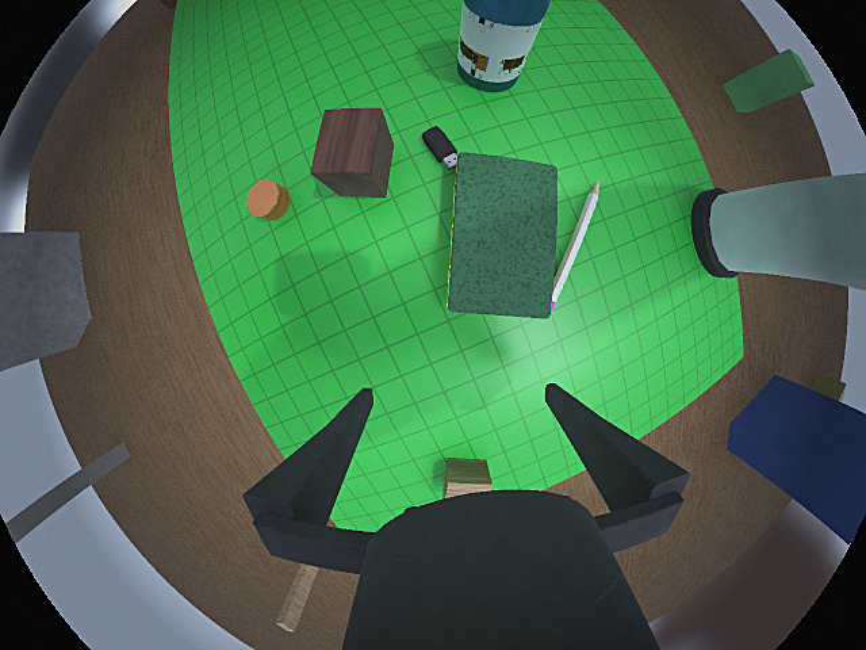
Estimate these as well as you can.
**Question:** The plug at (440, 146): still ahead of the fingertips after they advance 3cm in the direction they face? Yes or no?
**Answer:** yes

**Question:** The block at (466, 477): still ahead of the fingertips after they advance 4cm in the direction they face? Yes or no?
**Answer:** no

**Question:** The pencil at (574, 244): still ahead of the fingertips after they advance 7cm in the direction they face? Yes or no?
**Answer:** no

**Question:** The sponge at (502, 237): still ahead of the fingertips after they advance 1cm in the direction they face? Yes or no?
**Answer:** yes

**Question:** The cylinder at (268, 199): still ahead of the fingertips after they advance 1.3cm in the direction they face? Yes or no?
**Answer:** yes

**Question:** sideways move needed to align with the block at (353, 152)? (Unit: cm)
**Answer:** About 6cm to the left.

**Question:** In your own frame, how far and which ways do you need to move to touch the spot at (303, 259)? (Unit: cm)
**Answer:** Head 11cm to the left, 8cm up and 5cm forward.

**Question:** Please say if the plug at (440, 146) is on the left or right of the tool.
**Answer:** Left, I think.

